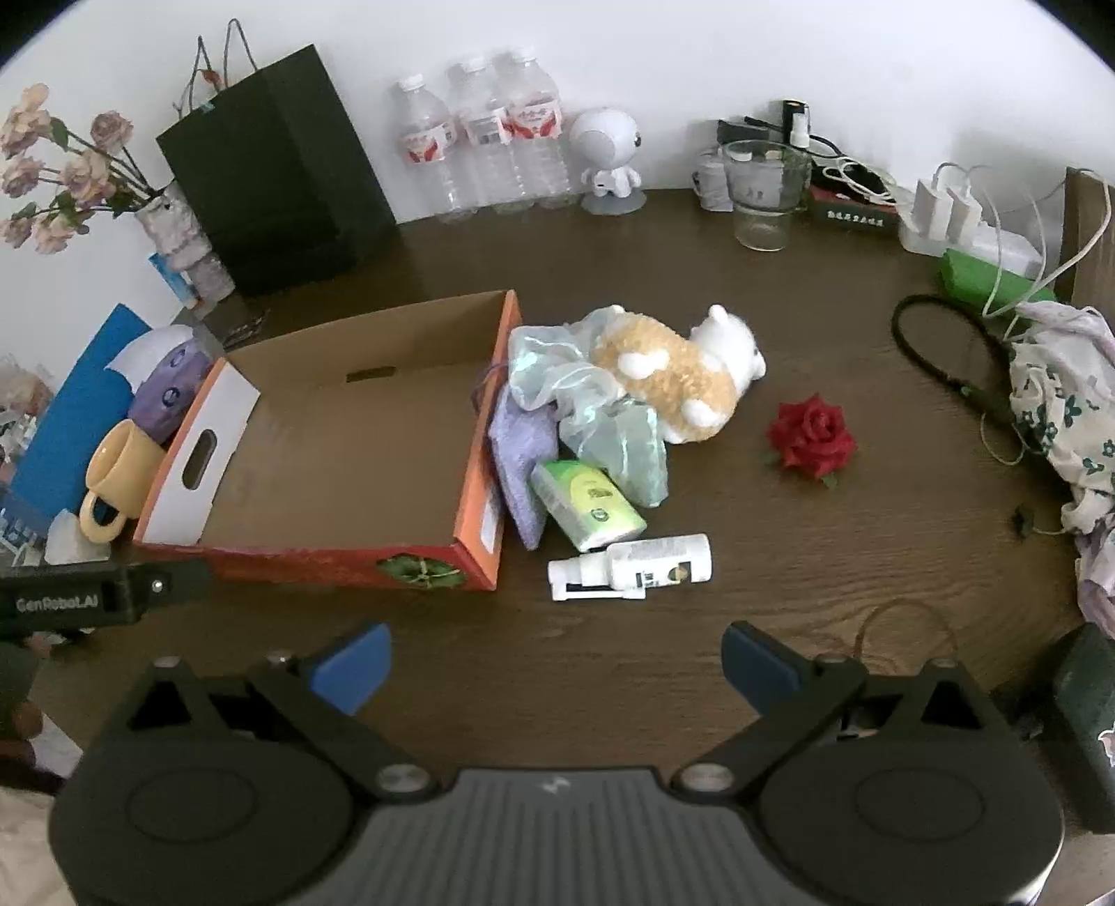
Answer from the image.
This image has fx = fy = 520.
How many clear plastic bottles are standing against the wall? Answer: Three bottles
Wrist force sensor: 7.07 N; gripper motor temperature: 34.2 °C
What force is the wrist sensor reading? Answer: 7.07 N
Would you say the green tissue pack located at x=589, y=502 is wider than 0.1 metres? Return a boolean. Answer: False
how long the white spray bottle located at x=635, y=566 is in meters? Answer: 0.099 metres, roughly.
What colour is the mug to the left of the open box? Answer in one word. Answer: Yellow
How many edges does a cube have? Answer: Twelve edges
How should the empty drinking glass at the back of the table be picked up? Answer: Grip it gently but securely around its sides and lift it slowly, since glass can slip or break.
